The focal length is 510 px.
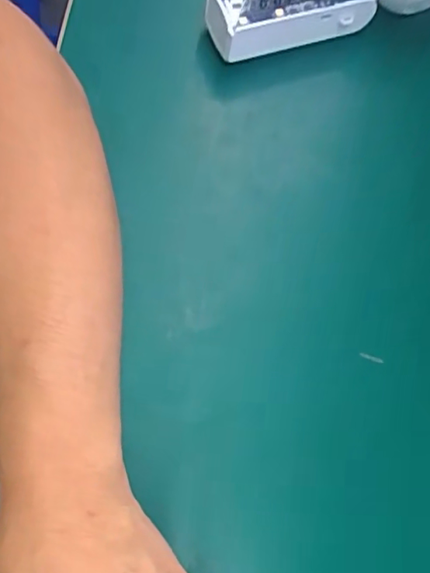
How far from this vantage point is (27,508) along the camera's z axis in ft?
0.62

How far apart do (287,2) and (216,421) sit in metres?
0.28

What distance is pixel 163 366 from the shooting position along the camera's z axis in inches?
11.25

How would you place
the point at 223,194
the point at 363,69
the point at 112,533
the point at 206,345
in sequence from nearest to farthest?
the point at 112,533 < the point at 206,345 < the point at 223,194 < the point at 363,69

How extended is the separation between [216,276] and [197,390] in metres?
0.07

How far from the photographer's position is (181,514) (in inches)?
10.47

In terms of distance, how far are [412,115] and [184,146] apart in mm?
149

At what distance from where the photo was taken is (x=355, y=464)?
0.28 meters

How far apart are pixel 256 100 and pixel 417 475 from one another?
0.863 ft

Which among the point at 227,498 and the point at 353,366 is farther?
the point at 353,366

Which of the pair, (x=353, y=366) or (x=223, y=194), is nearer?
(x=353, y=366)

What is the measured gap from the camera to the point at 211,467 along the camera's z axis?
0.894 feet

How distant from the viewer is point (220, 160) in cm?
36.9

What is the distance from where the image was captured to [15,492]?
0.19 meters

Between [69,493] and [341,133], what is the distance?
294 millimetres

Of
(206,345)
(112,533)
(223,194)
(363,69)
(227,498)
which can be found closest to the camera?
(112,533)

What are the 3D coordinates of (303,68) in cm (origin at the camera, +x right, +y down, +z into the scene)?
(5.7, -14.1, 40.3)

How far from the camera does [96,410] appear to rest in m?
0.22

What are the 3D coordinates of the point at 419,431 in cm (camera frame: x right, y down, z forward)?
(11.5, 8.4, 29.2)

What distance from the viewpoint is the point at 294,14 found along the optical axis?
1.276 ft

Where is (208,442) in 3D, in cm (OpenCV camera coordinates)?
(-0.3, 8.8, 27.6)

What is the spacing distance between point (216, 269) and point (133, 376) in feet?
0.29

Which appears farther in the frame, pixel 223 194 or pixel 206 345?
pixel 223 194
